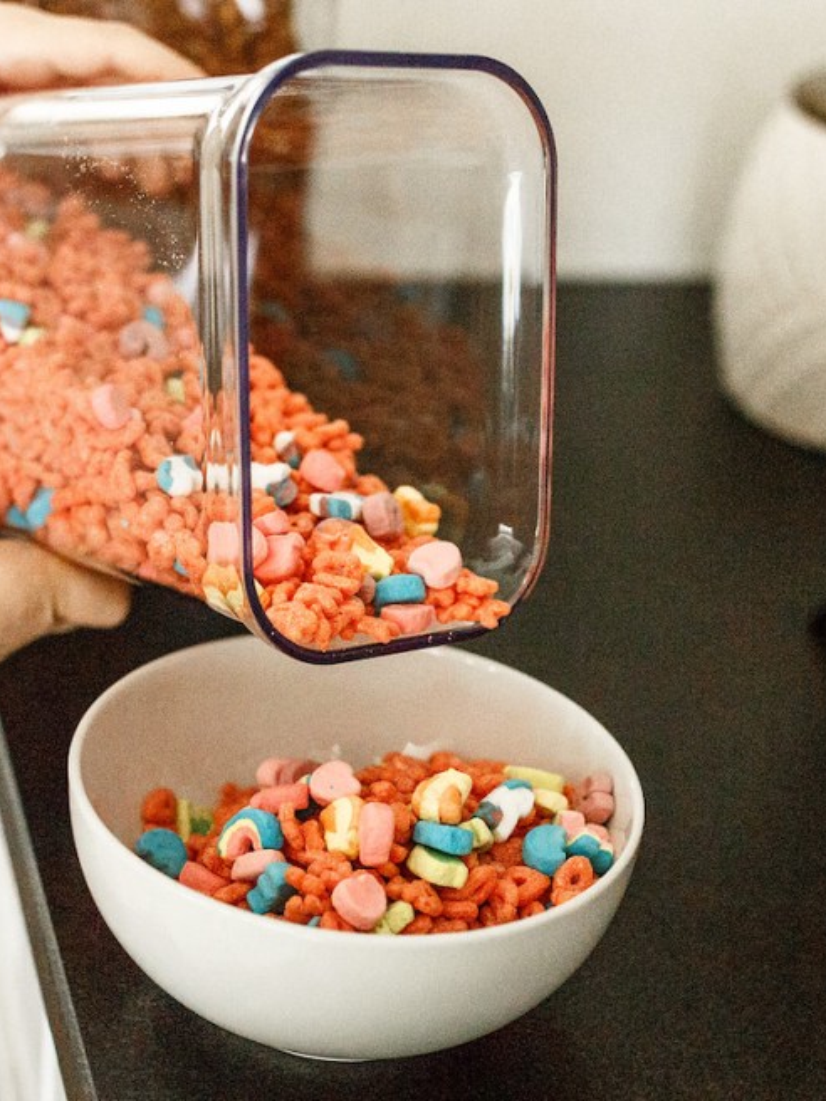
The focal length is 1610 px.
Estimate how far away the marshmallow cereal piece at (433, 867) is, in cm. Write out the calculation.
Edges: (406, 860), (467, 879)
Real size ~ 2.6 cm
Size in the image = sqrt((467 - 406)**2 + (879 - 860)**2) = 64 px
Distance = focal length * real size / size in the image = 1610 * 2.6 / 64 = 65.4 cm
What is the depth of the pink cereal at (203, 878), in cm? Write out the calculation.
Edges: (184, 866), (225, 887)
Real size ~ 1.9 cm
Size in the image = sqrt((225 - 184)**2 + (887 - 866)**2) = 46 px
Distance = focal length * real size / size in the image = 1610 * 1.9 / 46 = 66.5 cm
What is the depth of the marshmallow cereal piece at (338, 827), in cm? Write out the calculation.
Edges: (355, 796), (350, 859)
Real size ~ 2.7 cm
Size in the image = sqrt((355 - 350)**2 + (859 - 796)**2) = 63 px
Distance = focal length * real size / size in the image = 1610 * 2.7 / 63 = 69.0 cm
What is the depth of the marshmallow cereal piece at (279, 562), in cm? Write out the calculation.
Edges: (278, 535), (277, 583)
Real size ~ 2.0 cm
Size in the image = sqrt((278 - 277)**2 + (583 - 535)**2) = 48 px
Distance = focal length * real size / size in the image = 1610 * 2.0 / 48 = 67.1 cm
